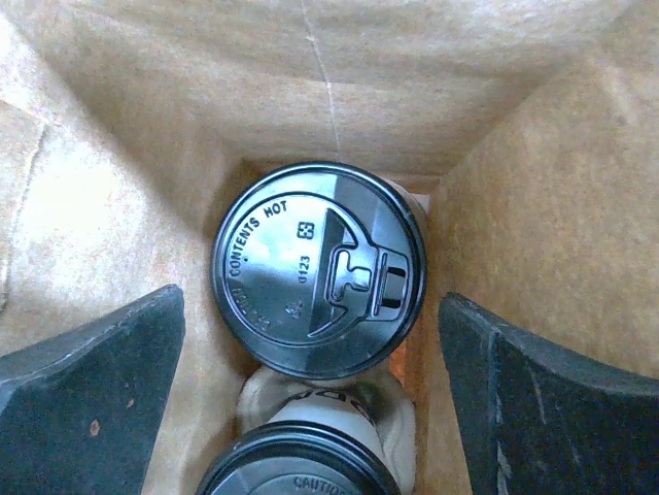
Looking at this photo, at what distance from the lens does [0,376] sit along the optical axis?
75 mm

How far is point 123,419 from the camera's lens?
0.105 metres

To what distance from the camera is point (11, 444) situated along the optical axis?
0.069 m

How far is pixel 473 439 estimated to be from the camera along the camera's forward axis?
0.113 meters

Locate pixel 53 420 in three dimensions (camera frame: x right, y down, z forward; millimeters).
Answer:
(-50, 31, 79)

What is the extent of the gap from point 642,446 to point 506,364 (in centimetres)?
3.8

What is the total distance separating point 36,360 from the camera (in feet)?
0.278

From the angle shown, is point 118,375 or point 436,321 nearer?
point 118,375

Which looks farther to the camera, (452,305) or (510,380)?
(452,305)

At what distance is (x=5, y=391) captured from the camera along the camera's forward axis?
0.223 ft

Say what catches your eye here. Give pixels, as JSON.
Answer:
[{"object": "takeout coffee", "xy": [317, 268]}]

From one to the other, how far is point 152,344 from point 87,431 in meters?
0.034

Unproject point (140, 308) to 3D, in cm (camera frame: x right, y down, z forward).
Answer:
(-5.1, 1.7, 11.9)

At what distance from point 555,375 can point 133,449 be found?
10.0 cm

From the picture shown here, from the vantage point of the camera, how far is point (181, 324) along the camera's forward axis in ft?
0.475

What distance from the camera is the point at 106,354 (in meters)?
0.098

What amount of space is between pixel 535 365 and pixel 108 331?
9.1 cm

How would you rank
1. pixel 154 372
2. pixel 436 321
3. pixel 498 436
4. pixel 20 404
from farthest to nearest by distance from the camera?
pixel 436 321 > pixel 154 372 > pixel 498 436 > pixel 20 404
